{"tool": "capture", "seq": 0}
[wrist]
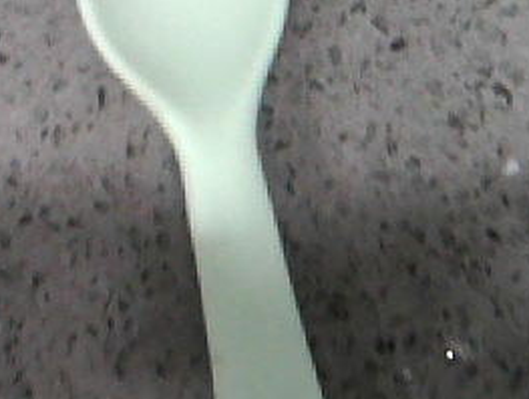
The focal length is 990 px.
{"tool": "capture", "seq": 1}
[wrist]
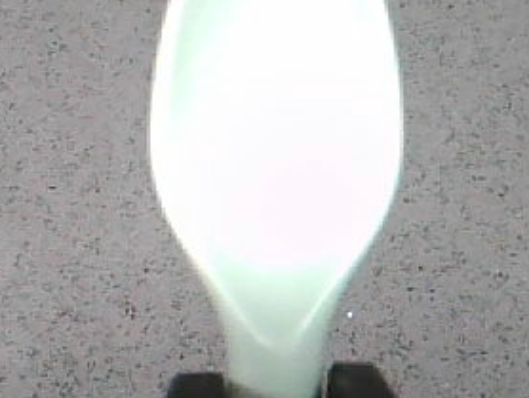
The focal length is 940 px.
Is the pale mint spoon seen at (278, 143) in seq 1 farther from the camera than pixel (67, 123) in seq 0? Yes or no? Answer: no
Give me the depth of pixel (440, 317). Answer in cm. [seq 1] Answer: approximately 40.9 cm
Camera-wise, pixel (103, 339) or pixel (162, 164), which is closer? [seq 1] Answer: pixel (162, 164)
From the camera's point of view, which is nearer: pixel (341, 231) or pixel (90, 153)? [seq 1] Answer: pixel (341, 231)
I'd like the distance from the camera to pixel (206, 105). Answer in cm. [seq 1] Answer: approximately 11.3 cm
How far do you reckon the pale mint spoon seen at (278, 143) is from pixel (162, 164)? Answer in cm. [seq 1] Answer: approximately 1.5 cm
